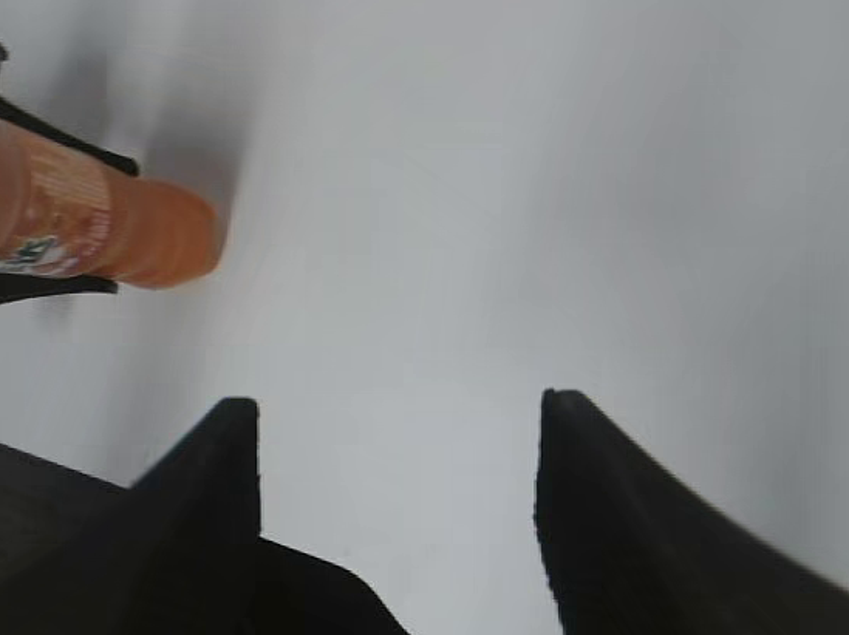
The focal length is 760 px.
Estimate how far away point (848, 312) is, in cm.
37.6
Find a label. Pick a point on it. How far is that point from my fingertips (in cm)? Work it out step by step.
Where the fingertips would meet: at (400, 451), depth ≈ 12.1 cm
Label: at (65, 224), depth ≈ 31.1 cm
Ahead = object depth − fingertip depth = 31.1 − 12.1 = 19.0 cm
Right of the fingertips ≈ -13.8 cm
Down from the fingertips ≈ -5.3 cm
Straight-line distance = √(ahead² + right² + down²) = √(19.0² + (-13.8)² + (-5.3)²) = 24.1 cm
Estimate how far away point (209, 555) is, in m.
0.09
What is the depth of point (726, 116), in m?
0.39
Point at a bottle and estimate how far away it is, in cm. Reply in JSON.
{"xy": [3, 198], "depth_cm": 27.8}
